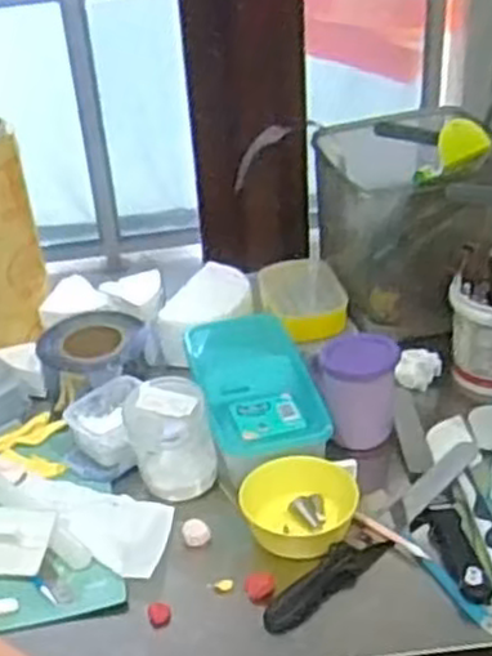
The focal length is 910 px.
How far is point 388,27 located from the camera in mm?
2699

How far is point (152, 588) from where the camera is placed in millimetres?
861

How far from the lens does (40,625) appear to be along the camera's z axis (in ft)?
2.73

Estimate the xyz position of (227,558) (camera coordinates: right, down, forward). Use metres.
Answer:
(-0.018, 0.233, 0.907)

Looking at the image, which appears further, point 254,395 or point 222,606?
point 254,395

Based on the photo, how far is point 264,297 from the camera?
1.19m

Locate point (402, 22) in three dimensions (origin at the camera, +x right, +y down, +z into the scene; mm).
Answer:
(431, -842, 2685)

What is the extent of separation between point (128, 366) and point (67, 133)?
1.76 m

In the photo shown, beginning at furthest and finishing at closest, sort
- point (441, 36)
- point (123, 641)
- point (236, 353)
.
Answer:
point (441, 36) → point (236, 353) → point (123, 641)

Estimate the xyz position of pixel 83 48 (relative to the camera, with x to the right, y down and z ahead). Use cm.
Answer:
(-44.9, -76.1, 257.4)

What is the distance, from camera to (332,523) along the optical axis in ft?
3.01

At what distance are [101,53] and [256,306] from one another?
1616 mm

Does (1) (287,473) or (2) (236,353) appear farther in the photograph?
(2) (236,353)

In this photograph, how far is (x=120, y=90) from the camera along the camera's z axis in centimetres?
261.8

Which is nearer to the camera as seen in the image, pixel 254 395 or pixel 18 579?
pixel 18 579

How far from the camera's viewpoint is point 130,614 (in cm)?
84.3

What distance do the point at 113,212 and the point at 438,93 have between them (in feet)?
3.27

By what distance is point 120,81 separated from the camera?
261.1cm

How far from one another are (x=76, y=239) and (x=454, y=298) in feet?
6.60

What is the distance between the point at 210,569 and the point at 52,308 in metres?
0.45

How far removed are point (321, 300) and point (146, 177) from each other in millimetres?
1652

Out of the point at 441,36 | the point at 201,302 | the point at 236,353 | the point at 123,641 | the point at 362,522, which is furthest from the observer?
the point at 441,36

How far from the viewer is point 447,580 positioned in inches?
33.19
